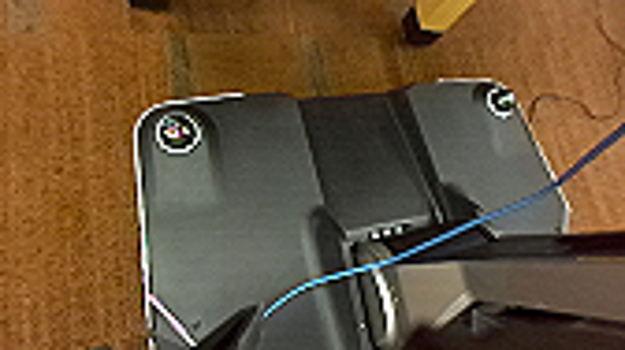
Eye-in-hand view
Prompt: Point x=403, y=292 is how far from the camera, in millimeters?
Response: 334 millimeters.

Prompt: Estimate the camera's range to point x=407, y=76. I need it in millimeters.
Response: 922 millimeters.

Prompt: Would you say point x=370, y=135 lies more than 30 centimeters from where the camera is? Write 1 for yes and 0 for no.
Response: 1

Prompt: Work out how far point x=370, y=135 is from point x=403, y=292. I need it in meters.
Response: 0.289 meters.

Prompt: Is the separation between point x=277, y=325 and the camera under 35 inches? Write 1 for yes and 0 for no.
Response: 1

